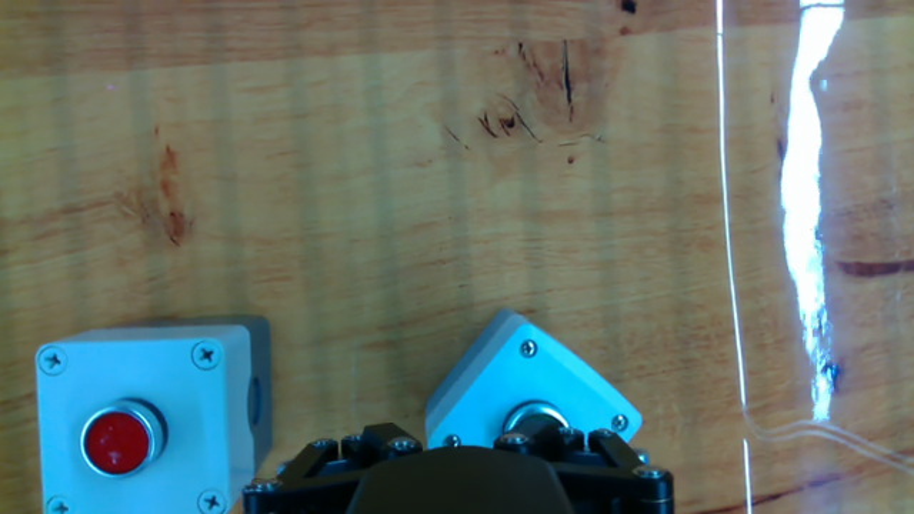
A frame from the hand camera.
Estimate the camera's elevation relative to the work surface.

~0.352 meters

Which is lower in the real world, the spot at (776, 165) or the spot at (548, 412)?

The spot at (776, 165)

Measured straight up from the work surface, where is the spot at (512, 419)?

~0.081 meters

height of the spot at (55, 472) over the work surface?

~0.084 meters

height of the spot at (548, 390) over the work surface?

~0.074 meters

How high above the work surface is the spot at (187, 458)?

~0.085 meters

